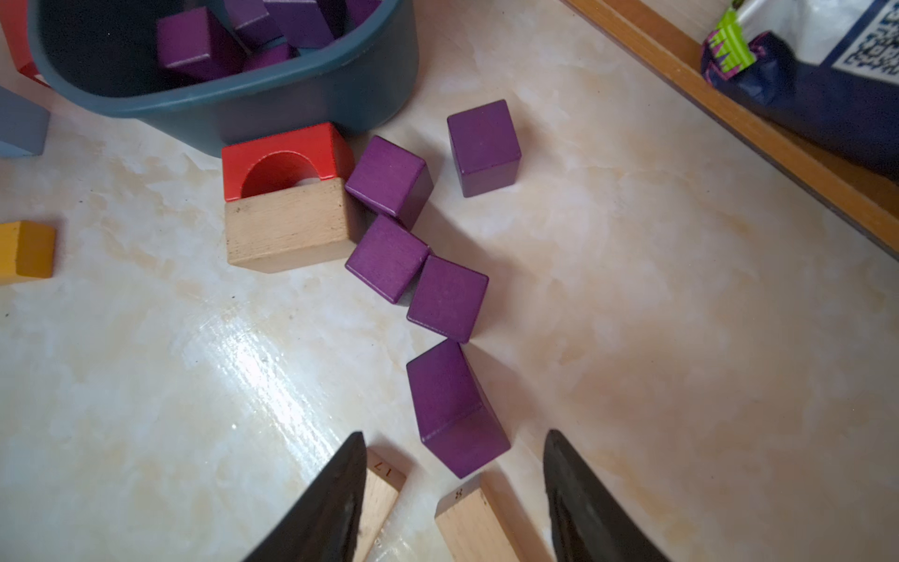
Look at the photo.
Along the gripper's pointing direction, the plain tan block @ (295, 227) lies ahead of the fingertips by 0.076 meters.
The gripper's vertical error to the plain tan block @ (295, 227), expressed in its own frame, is 0.040 meters up.
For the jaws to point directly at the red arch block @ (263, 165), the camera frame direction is up.
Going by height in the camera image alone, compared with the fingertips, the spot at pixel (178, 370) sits higher.
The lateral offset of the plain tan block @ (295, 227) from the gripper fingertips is 0.074 meters left.
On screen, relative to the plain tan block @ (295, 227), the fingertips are lower.
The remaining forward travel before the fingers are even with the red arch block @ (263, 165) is 0.098 meters.
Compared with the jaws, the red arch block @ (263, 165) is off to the left.
